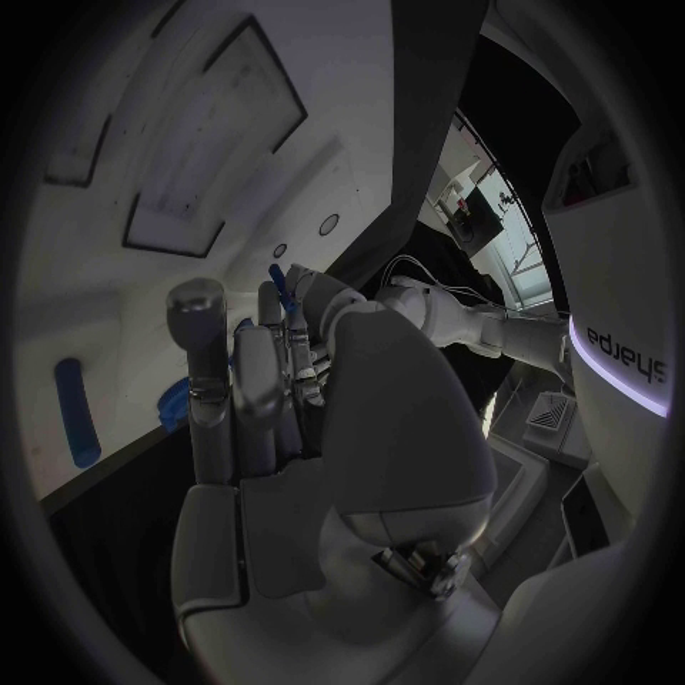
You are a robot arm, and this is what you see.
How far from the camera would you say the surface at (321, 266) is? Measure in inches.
about 9.5 inches
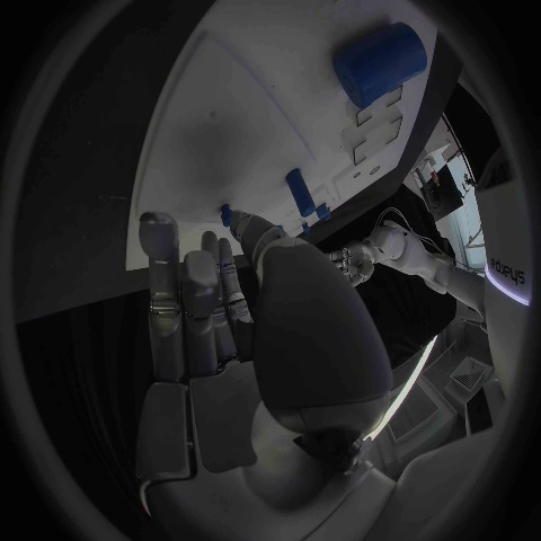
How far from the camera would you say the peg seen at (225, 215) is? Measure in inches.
about 5.1 inches
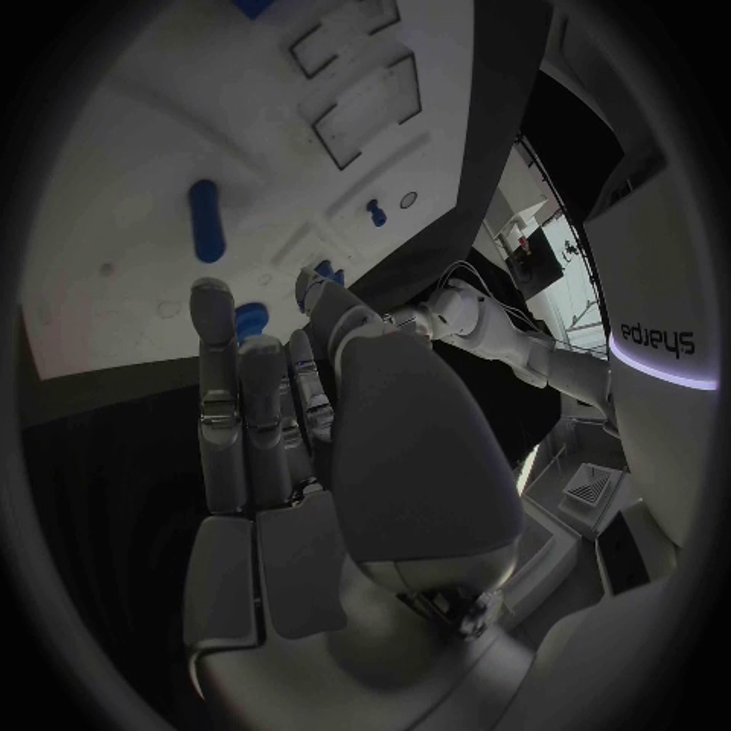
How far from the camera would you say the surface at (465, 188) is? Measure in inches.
about 9.2 inches
